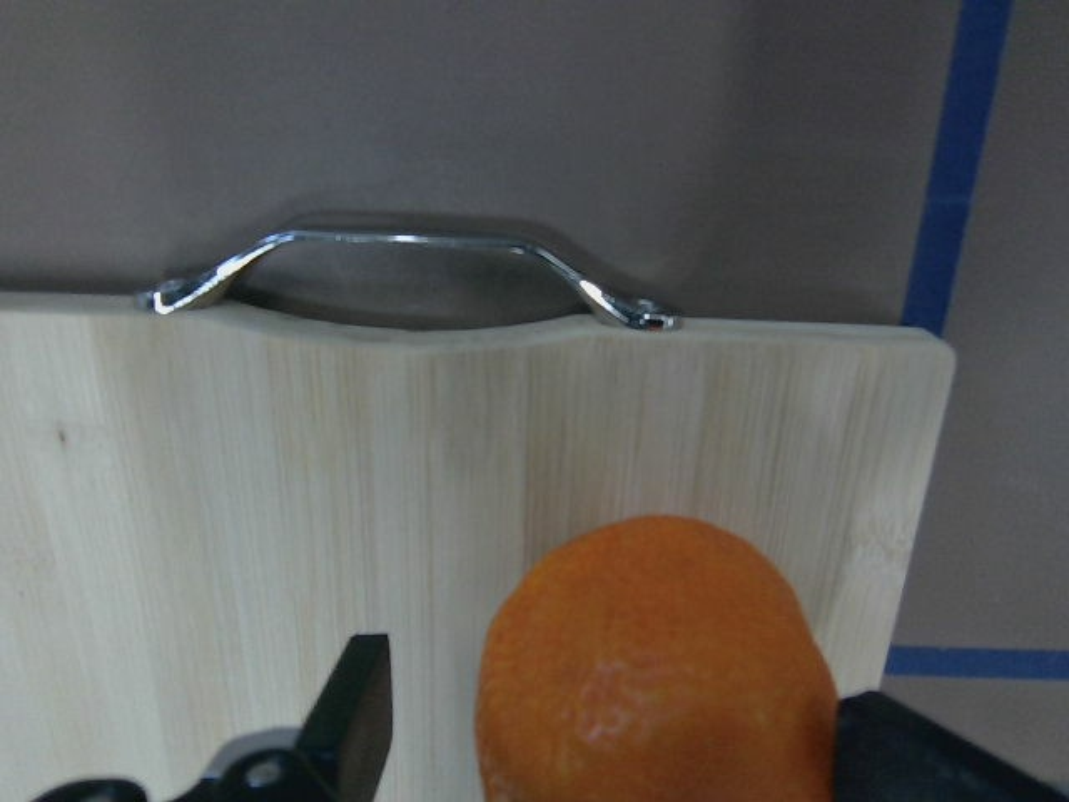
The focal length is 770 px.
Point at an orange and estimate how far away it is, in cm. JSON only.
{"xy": [655, 669], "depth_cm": 13.0}
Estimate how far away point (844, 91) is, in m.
0.16
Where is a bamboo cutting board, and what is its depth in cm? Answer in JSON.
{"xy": [243, 488], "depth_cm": 18.5}
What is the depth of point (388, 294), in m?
0.17
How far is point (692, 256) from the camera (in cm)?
17.2
